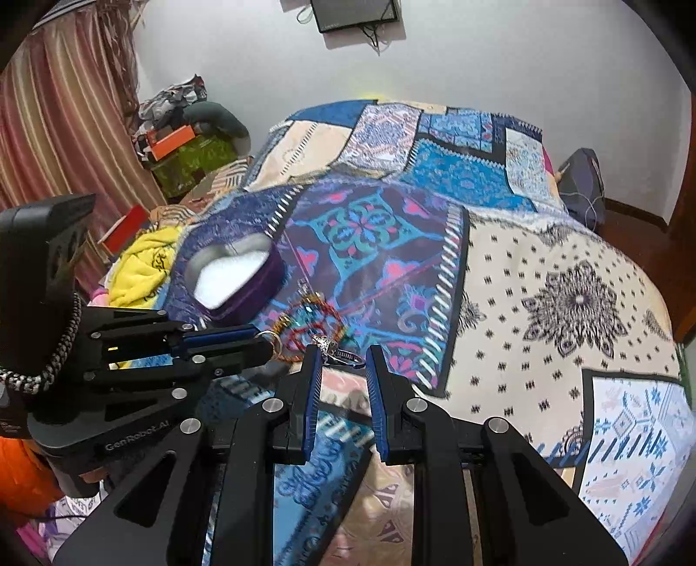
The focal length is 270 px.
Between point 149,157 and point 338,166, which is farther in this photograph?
point 149,157

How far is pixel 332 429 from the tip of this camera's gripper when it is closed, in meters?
0.060

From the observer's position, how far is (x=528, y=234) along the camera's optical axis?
8.79 inches

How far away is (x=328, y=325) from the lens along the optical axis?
0.218m

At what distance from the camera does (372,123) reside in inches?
23.96

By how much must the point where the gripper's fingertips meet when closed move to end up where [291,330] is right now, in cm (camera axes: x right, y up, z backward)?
(-4.1, 0.1, -8.9)

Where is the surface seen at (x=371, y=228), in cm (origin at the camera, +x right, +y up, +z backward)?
(3.2, 5.8, -25.8)

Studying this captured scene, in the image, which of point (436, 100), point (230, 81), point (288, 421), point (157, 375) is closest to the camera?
point (288, 421)

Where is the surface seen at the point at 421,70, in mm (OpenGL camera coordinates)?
(402, 1062, -949)

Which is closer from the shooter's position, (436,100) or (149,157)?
(436,100)

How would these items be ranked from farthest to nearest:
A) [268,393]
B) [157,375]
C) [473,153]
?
[473,153] → [268,393] → [157,375]

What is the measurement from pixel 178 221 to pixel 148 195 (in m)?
1.067

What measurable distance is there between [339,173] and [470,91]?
3.806 ft

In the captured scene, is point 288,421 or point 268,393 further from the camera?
point 268,393

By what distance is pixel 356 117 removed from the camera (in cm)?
63.0

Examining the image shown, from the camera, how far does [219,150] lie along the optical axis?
4.851 ft

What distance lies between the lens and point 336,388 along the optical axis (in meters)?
0.178

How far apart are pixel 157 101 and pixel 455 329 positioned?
1968 millimetres

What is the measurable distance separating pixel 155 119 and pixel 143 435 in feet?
6.227

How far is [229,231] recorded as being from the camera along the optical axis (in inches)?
12.50

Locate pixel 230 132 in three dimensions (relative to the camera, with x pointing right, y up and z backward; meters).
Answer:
(-0.710, 1.014, -1.440)

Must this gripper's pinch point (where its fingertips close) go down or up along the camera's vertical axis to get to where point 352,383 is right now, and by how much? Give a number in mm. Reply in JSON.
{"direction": "down", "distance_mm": 30}

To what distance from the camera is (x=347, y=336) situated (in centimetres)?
20.9

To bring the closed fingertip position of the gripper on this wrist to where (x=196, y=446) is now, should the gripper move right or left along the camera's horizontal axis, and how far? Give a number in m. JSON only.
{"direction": "left", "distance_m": 0.040}

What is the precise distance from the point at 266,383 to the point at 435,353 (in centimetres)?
12.7

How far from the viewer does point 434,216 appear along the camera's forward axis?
0.850 ft

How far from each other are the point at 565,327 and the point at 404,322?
127 mm
